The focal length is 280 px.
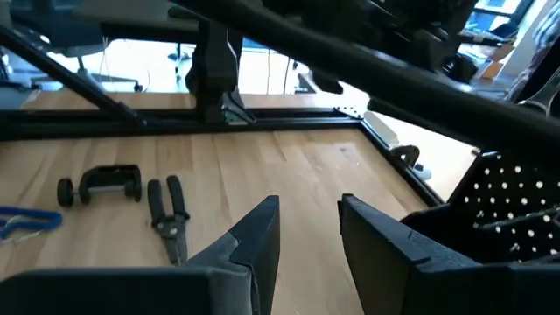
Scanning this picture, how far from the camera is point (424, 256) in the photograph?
2.39 inches

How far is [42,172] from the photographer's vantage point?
437mm

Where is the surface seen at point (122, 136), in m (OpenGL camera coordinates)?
(-0.312, 0.043, -0.539)

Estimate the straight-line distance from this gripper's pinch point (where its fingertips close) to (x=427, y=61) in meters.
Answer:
0.128

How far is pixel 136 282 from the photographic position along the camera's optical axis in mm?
35

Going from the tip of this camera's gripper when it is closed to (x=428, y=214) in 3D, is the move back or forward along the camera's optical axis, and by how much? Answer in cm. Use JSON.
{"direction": "forward", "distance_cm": 25.3}

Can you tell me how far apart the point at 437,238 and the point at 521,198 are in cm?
10.5

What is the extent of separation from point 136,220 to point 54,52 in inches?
72.88

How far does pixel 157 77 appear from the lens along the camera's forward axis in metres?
2.368

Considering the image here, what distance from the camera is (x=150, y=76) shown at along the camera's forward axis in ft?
7.701

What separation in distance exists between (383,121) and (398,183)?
250 mm

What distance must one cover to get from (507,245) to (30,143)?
0.730 metres

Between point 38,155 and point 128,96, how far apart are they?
24.0cm

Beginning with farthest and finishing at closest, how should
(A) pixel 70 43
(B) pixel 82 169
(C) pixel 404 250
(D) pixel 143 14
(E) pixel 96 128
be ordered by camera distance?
1. (A) pixel 70 43
2. (D) pixel 143 14
3. (E) pixel 96 128
4. (B) pixel 82 169
5. (C) pixel 404 250

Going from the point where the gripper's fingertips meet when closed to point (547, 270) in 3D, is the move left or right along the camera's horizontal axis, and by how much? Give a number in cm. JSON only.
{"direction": "right", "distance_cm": 2.2}

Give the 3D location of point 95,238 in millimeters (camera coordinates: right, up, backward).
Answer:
(-248, -104, -366)

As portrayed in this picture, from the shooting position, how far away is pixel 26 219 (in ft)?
1.215

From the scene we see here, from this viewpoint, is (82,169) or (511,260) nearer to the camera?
(511,260)

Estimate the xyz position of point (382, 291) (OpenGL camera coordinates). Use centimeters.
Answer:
(2.4, -3.3, -7.0)

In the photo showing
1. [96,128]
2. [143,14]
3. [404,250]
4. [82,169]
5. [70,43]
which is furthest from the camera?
[70,43]

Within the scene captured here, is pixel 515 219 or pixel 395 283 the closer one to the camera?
pixel 395 283

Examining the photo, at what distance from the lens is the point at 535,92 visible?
250 millimetres

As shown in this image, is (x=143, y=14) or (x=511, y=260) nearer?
(x=511, y=260)

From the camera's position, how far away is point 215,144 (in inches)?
22.42

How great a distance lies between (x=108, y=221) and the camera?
0.389m

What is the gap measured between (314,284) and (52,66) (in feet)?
1.668

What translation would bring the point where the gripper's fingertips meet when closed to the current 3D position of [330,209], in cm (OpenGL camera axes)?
(6.5, -6.8, -37.2)
